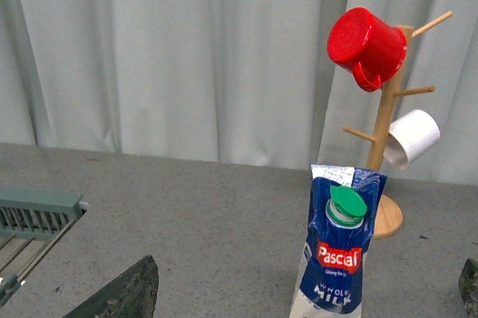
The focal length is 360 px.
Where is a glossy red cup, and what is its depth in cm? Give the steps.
Position in the image: (365, 47)
Opposite edges: (338, 18), (395, 72)
Span in pixels = sqrt((395 - 338)**2 + (72 - 18)**2) = 79 px
Physical span ~ 9.3 cm
Distance from the camera = focal length * physical span / span in pixels = 360 * 9.3 / 79 = 42.4 cm
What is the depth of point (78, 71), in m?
0.65
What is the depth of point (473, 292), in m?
0.09
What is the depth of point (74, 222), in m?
0.59
